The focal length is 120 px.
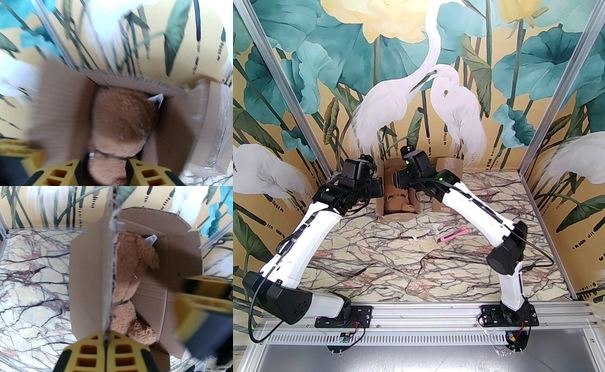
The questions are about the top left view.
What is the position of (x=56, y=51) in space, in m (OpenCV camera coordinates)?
(-0.262, -0.227, 0.589)

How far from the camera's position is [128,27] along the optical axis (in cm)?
35.6

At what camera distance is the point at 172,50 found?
343 mm

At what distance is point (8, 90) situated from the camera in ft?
1.346

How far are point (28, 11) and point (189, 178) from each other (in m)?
0.873

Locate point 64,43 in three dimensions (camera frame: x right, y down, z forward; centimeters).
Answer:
(-21.3, -26.6, 57.9)

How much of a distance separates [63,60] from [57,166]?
0.662m

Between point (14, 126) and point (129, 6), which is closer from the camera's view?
point (129, 6)

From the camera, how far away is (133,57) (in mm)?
461

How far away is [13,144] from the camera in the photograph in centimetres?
10.4

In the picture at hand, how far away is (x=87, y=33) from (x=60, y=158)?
1.534 ft

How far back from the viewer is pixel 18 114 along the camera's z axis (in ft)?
1.552

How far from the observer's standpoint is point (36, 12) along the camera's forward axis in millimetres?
395

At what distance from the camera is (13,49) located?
14.93 inches

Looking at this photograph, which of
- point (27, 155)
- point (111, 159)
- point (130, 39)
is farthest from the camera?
point (130, 39)

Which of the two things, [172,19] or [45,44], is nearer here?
[172,19]

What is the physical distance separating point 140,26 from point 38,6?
46.0 cm

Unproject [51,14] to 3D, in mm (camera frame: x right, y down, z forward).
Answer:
(-246, -368, 431)

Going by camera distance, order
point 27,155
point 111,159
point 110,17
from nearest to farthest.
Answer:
point 27,155 < point 111,159 < point 110,17

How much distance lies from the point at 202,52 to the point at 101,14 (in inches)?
14.49

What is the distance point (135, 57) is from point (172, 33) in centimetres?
19.3

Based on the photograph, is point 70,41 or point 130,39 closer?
point 130,39

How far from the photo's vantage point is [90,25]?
0.415 m
